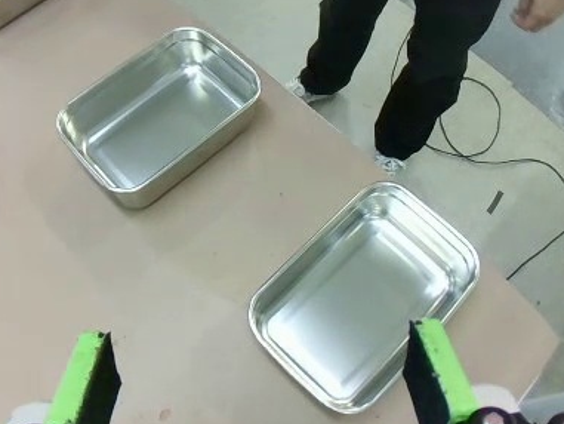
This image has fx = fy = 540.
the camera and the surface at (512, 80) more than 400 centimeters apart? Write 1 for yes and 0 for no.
0
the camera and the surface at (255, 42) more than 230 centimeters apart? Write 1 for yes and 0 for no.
0
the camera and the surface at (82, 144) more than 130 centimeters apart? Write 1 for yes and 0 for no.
0
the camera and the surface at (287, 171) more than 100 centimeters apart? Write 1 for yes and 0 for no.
0
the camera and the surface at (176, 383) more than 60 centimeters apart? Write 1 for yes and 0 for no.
0
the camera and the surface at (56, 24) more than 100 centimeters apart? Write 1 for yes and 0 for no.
0
